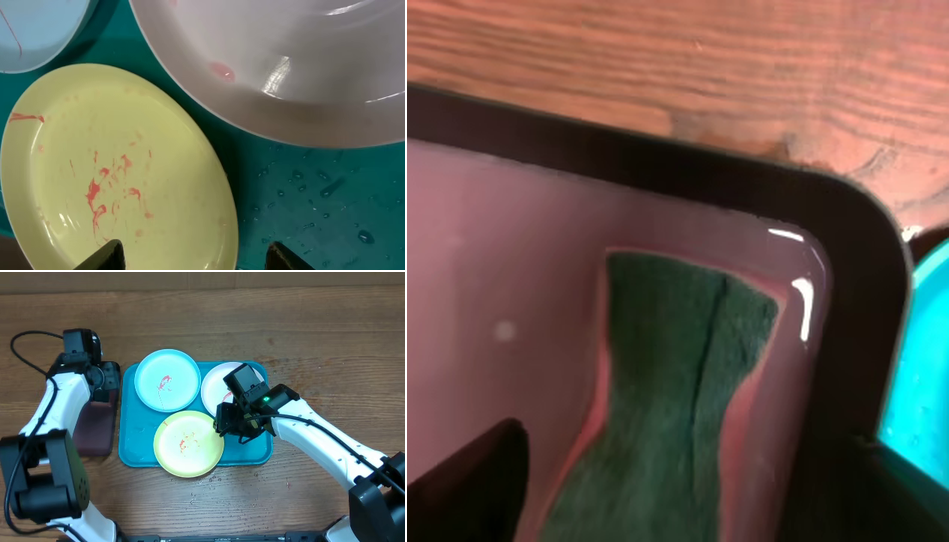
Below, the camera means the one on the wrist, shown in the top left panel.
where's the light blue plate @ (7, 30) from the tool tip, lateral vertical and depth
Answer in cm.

Left: 13.3 centimetres; up: 6.9 centimetres; forward: 14.2 centimetres

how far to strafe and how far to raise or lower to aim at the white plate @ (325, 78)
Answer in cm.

Right: 6.1 centimetres; up: 4.9 centimetres

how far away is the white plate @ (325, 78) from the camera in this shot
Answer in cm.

~13.0 centimetres

